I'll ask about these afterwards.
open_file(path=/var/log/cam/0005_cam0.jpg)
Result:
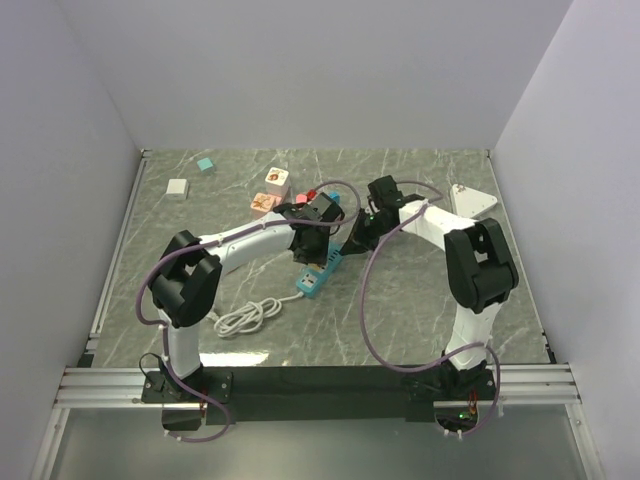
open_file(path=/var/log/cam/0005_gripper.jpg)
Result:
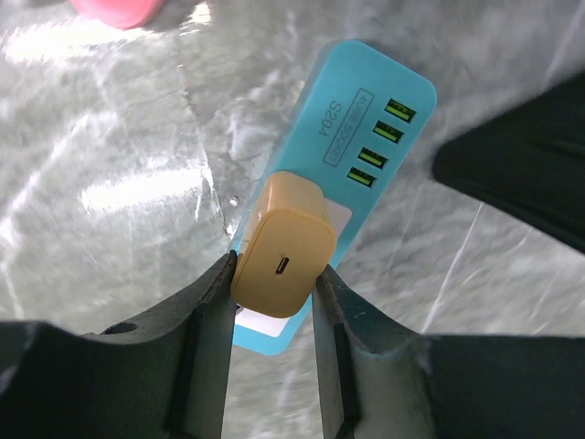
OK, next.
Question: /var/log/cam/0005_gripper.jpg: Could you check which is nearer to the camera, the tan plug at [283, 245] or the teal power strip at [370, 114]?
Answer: The tan plug is in front.

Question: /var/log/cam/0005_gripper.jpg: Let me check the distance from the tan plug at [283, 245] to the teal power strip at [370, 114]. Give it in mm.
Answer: Around 66 mm, point to point.

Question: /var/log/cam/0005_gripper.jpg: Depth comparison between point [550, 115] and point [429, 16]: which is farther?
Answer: The more distant is point [429, 16].

